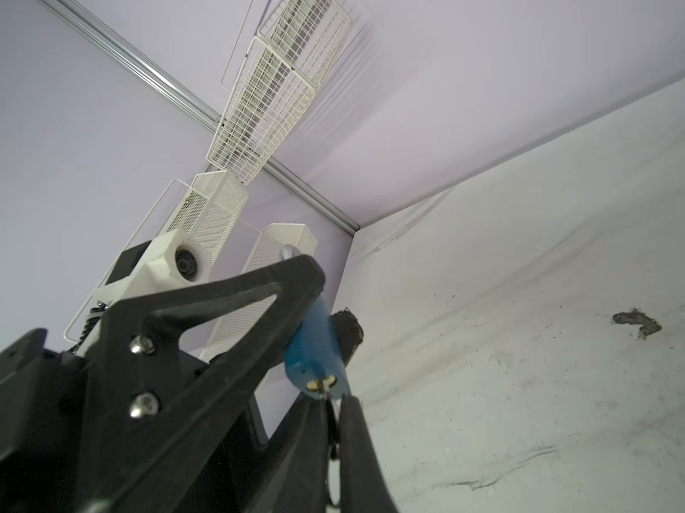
(1) the depth at the brass keyhole located at (318, 385)? Reply in plain English.
Solution: 3.8 inches.
(2) Is point (510, 391) less than 30 inches away from where the picture was taken?
Solution: yes
(3) Identify the one closer to the camera: point (30, 39) or point (482, 49). Reply in plain English.
Solution: The closer one is point (482, 49).
(4) how far point (19, 193) from the brass keyhole located at (318, 385)
Reply in plain English.
Solution: The distance is about 25.1 inches.
(5) How much is the distance from point (575, 405) to point (482, 49)? Reply in plain English.
Solution: They're about 16.4 inches apart.
(6) Which of point (528, 36) or point (575, 405) is the shorter distance from the camera? Reply in plain English.
Solution: It's point (575, 405).
(7) I want to know how far point (19, 193) is from the camera. Reply in plain English.
Solution: About 17.4 inches.
(8) More than 20 inches between the camera and point (562, 183)?
Solution: no
